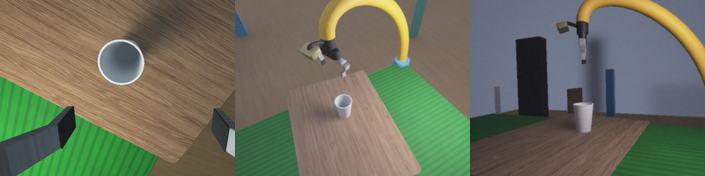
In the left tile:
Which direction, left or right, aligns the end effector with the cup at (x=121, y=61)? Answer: left
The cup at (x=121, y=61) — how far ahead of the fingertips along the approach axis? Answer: 25.0 centimeters
